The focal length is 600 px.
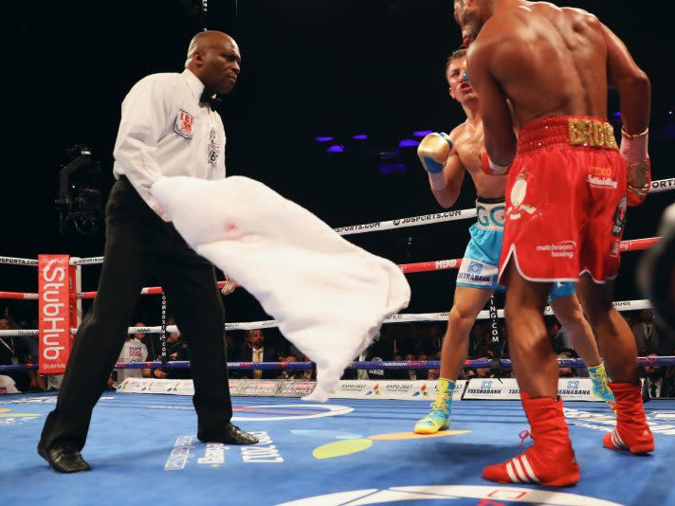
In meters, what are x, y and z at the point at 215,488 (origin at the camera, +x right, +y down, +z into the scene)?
(-0.26, 0.51, 1.29)

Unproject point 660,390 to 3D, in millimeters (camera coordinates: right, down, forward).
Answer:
(2424, 1036, 4535)

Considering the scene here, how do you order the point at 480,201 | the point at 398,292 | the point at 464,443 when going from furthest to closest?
the point at 480,201 > the point at 464,443 > the point at 398,292

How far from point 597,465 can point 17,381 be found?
602cm

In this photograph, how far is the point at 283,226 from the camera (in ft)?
3.93

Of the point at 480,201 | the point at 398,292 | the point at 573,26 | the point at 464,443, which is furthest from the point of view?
the point at 480,201

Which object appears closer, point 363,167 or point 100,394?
point 100,394

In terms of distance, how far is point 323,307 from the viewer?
1.09 m

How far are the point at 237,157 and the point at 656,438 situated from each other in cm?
827

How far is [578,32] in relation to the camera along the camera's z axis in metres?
1.47

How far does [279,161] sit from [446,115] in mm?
2696

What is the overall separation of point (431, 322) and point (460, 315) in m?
5.87

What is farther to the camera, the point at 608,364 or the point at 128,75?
the point at 128,75

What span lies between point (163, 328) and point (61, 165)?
5.13m

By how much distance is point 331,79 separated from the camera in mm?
8374

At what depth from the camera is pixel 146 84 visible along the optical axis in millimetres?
1732

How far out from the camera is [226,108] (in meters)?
8.48

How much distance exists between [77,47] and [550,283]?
668cm

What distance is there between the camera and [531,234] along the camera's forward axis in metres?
1.37

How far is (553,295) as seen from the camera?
196 cm

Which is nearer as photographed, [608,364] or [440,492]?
[440,492]

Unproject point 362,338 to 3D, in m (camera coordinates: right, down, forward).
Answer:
(0.04, 0.15, 1.06)

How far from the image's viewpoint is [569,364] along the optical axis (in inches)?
108
